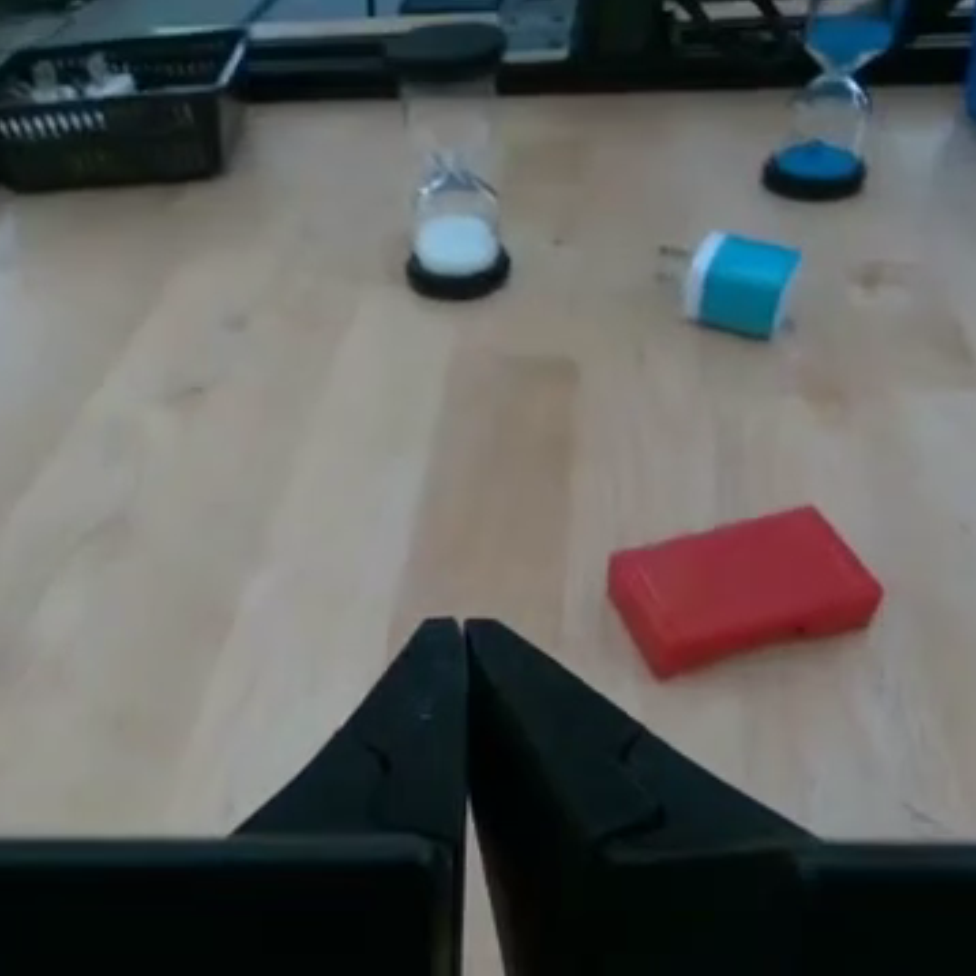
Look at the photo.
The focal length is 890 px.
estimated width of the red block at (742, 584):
3.5 centimeters.
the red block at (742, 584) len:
6.4 centimeters.
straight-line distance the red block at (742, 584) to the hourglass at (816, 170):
27.1 centimeters.
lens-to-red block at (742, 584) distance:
23.0 centimeters.
